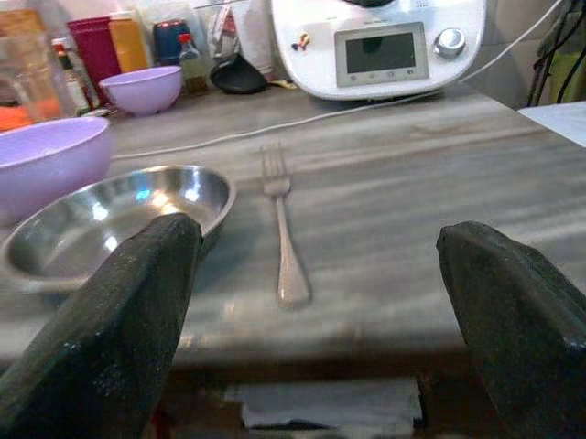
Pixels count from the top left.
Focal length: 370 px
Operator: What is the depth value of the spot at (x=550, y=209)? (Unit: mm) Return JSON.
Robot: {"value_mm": 235}
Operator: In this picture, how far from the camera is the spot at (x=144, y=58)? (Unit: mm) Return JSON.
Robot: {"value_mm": 699}
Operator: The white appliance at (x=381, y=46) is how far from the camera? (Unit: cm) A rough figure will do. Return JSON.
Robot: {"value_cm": 48}
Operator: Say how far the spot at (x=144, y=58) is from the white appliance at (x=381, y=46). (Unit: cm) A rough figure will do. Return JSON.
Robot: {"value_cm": 46}
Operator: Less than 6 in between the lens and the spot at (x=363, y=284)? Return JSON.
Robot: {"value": false}
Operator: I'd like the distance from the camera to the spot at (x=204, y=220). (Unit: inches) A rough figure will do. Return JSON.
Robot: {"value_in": 10}
